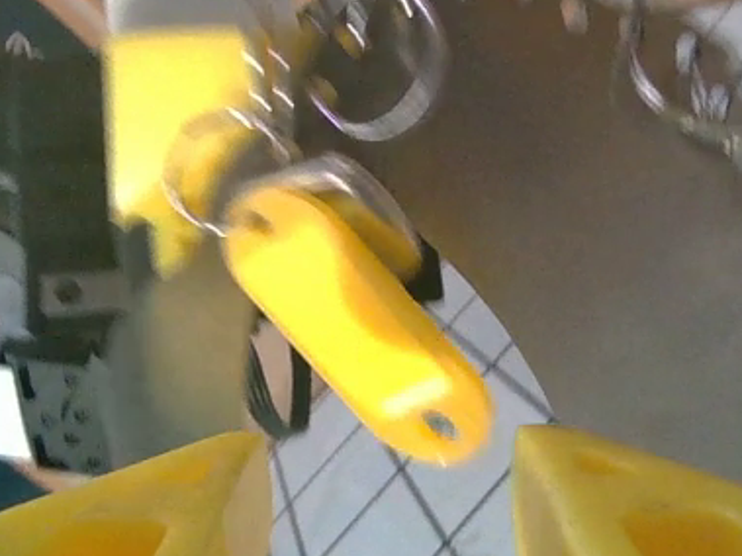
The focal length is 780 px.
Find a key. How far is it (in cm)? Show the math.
Position in the image: (345, 322)
Endpoints: (314, 367), (403, 288)
Apparent size = √((403 - 314)² + (367 - 288)²) = 119 px
Physical size ≈ 1.8 cm
Distance from the camera = focal length × physical size / apparent size = 780 × 1.8 / 119 = 11.8 cm
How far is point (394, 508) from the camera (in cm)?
53.8
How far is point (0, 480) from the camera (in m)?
0.748
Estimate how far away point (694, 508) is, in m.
0.070
